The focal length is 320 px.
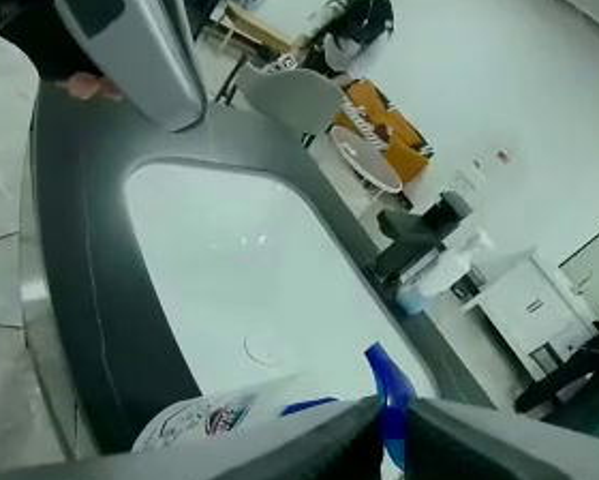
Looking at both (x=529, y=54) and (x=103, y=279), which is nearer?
(x=103, y=279)

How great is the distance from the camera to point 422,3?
3.033m

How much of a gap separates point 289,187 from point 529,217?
2821 millimetres

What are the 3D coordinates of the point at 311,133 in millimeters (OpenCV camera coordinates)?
(44, -516, 1560)

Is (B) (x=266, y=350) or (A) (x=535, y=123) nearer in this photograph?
(B) (x=266, y=350)

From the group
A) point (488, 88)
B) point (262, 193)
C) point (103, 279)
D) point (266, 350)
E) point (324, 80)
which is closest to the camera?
point (103, 279)

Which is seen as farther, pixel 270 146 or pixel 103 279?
pixel 270 146

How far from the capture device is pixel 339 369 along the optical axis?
1.516 feet

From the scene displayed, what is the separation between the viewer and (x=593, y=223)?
2075 millimetres

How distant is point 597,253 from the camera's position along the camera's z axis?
6.841ft

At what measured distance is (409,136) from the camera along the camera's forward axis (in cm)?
317.7

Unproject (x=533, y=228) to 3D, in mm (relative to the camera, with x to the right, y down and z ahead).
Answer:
(2112, -112, 2437)

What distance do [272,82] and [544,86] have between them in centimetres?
267.1

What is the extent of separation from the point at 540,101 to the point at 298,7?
3.021m

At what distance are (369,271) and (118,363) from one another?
0.378 m

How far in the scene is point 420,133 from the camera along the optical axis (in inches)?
124.12

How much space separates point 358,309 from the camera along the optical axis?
484 mm

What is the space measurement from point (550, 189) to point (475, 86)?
129.0cm

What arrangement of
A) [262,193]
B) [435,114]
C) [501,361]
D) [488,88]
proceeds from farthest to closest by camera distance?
[435,114], [488,88], [501,361], [262,193]

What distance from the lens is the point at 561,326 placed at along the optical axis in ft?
6.355

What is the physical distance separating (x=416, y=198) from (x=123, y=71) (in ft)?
11.105

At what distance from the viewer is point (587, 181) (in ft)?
6.871

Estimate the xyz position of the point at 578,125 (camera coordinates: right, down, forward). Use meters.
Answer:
(2.440, -1.079, 2.109)
